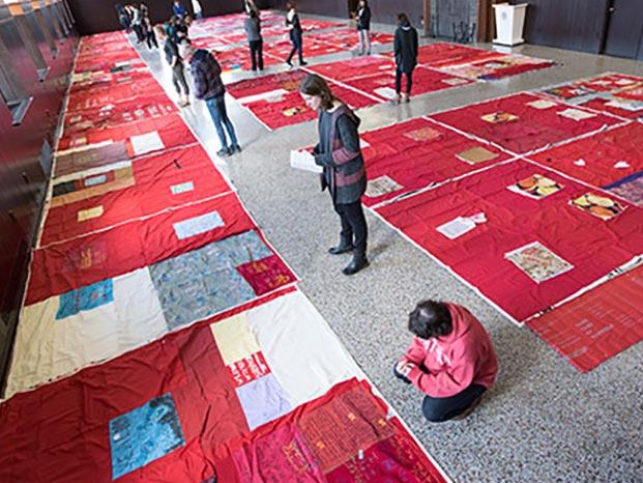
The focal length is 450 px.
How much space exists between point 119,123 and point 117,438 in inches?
250

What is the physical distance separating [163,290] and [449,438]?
7.63ft

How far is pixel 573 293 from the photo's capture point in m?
2.93

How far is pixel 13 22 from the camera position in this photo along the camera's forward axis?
6694 mm

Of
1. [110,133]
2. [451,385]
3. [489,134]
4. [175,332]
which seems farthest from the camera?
[110,133]

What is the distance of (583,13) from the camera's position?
332 inches

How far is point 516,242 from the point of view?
11.4ft

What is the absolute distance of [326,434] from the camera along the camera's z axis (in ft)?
7.42

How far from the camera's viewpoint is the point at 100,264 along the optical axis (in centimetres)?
385

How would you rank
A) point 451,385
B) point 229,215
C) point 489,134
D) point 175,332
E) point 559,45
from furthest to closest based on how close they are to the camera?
point 559,45, point 489,134, point 229,215, point 175,332, point 451,385

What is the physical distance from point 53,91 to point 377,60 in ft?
20.9

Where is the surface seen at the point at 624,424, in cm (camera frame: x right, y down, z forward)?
(148, 89, 215)

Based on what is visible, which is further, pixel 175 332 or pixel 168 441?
pixel 175 332

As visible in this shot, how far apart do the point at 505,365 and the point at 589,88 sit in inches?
230

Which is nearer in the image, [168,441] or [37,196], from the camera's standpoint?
[168,441]

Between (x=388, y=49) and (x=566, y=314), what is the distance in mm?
9363

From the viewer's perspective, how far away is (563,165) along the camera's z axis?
4.51 meters

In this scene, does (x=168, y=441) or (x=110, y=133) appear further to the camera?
(x=110, y=133)

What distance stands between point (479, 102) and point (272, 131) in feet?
10.0

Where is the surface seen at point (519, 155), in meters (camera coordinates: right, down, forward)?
(2.15, -0.93, 4.81)

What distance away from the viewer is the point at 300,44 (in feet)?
32.1

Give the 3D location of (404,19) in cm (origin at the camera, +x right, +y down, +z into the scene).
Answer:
(113, -302, 608)

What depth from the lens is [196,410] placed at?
2.49 metres
